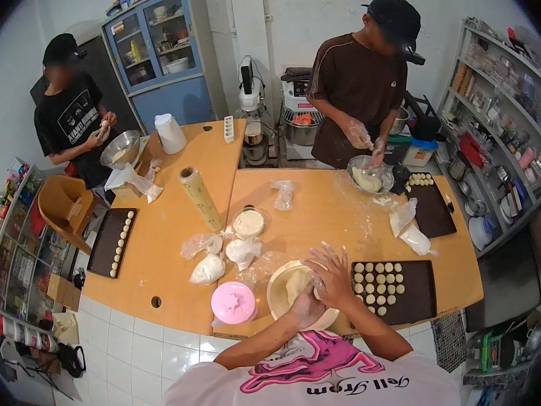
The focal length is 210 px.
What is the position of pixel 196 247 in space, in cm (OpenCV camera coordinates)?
(-27.7, 16.8, 73.2)

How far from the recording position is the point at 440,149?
1.584 meters

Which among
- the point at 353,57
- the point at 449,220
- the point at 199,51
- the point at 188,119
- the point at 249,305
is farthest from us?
the point at 188,119

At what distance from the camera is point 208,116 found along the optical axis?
1749mm

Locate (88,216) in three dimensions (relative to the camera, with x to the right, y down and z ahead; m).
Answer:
(-1.729, 0.125, 1.398)

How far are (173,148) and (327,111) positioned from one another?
81.1cm

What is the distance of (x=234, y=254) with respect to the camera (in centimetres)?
65.7

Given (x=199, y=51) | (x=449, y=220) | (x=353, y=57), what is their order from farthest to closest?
(x=199, y=51) → (x=449, y=220) → (x=353, y=57)

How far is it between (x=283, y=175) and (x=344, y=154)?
29.7 cm

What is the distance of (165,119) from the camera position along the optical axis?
963 mm

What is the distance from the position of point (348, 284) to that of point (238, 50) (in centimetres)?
192.0

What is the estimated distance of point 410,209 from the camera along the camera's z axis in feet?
2.040

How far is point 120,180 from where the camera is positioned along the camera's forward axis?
0.798 m

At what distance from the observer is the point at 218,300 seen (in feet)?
1.612

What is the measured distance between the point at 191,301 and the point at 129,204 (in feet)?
2.119

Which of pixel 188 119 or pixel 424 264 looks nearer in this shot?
pixel 424 264

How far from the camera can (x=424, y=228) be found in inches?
27.37

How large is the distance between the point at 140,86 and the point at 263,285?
77.85 inches

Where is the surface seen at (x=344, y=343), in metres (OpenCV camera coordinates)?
(0.148, 0.279, 0.324)

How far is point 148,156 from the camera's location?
3.422 feet

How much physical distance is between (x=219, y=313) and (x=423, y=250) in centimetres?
76.1

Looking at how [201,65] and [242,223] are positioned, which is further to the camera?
[201,65]
